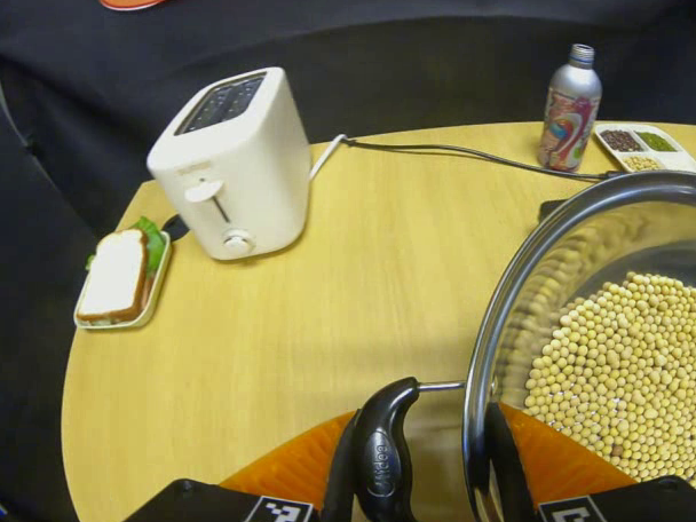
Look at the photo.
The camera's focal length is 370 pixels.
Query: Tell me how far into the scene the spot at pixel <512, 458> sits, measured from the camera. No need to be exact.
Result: 0.09 metres
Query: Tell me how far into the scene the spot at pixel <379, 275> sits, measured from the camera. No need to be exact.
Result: 0.35 metres
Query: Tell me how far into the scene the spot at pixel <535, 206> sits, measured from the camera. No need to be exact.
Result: 0.36 metres
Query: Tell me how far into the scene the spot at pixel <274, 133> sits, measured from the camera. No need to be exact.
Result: 0.33 metres
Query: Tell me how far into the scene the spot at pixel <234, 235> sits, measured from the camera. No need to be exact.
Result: 0.35 metres
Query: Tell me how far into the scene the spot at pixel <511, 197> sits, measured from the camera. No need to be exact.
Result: 0.38 metres
